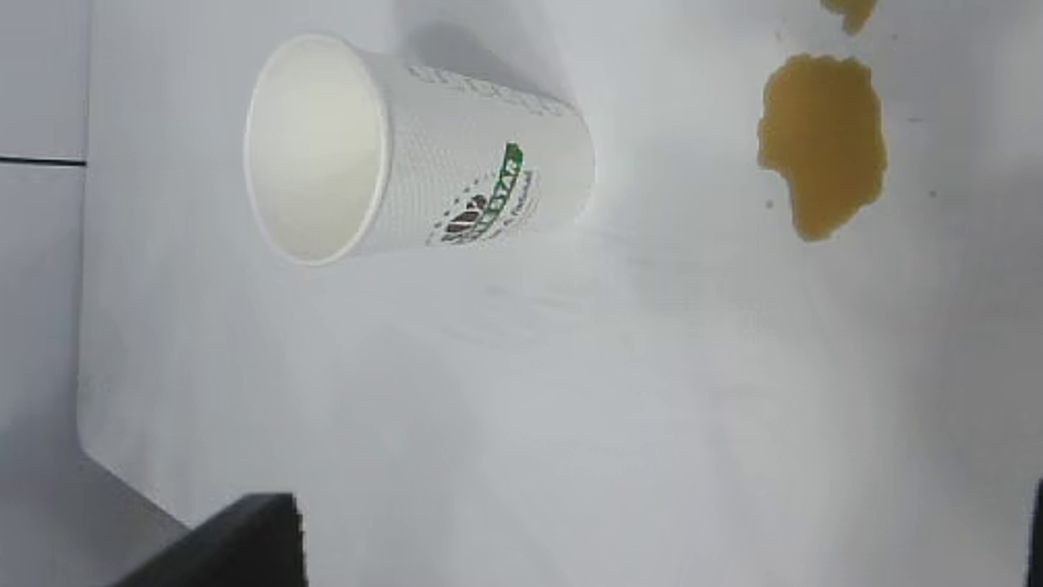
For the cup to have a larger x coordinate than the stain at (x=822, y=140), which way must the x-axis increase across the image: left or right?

left

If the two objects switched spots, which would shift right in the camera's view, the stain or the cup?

the cup

